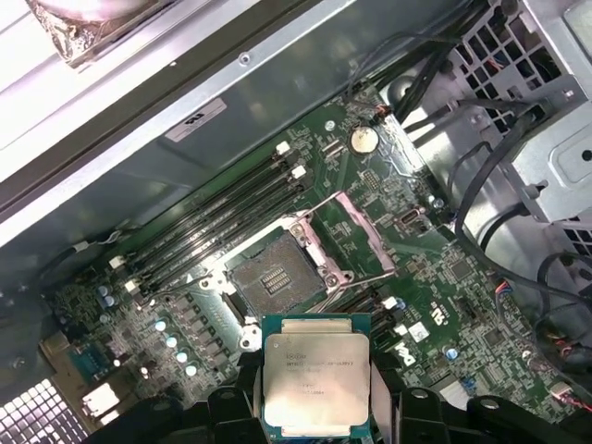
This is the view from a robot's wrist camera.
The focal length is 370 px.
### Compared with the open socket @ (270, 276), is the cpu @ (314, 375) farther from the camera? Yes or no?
No

